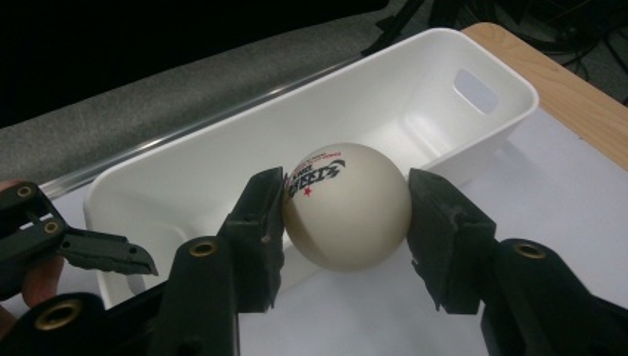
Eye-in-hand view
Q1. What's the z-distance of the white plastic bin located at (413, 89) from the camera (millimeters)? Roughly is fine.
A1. 290

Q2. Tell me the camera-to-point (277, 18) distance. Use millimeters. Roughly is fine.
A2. 1222

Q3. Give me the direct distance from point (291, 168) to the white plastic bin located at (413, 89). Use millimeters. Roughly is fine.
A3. 132

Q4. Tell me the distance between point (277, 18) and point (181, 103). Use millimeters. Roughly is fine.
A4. 484

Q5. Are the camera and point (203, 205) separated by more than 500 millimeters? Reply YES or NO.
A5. NO.

